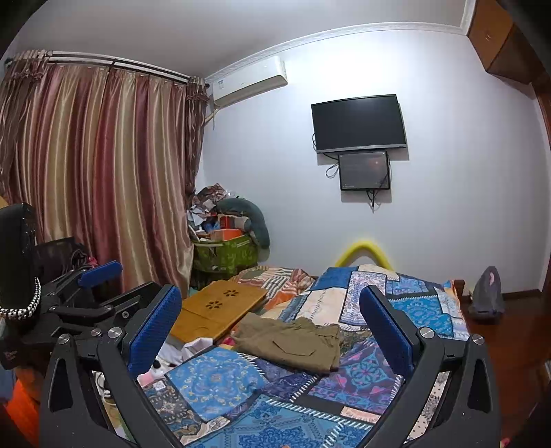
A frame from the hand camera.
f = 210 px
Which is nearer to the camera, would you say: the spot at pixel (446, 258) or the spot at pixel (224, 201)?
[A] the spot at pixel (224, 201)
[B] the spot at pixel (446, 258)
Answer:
[B]
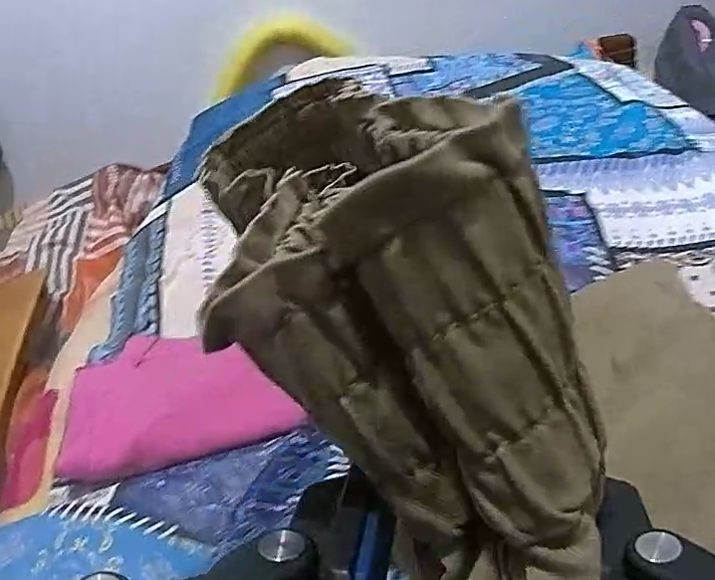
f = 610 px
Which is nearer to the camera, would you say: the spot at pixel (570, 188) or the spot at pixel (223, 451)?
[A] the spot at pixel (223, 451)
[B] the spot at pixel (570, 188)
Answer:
[A]
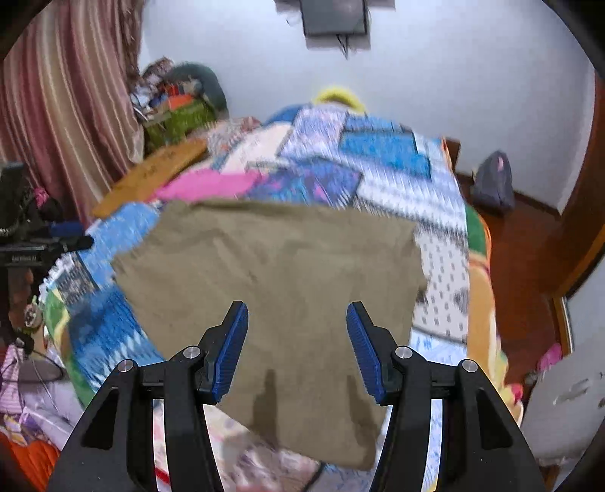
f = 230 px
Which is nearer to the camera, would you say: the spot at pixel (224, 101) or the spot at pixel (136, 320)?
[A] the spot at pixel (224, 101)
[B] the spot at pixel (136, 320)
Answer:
[B]
